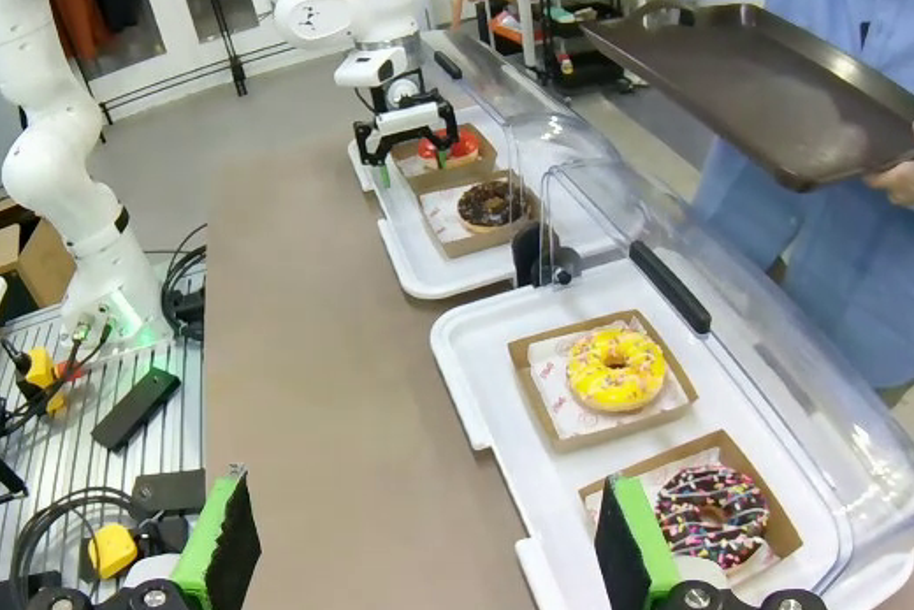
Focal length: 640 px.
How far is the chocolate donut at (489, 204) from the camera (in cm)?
82.3
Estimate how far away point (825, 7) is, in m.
0.466
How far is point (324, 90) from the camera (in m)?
3.606
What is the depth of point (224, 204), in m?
1.009
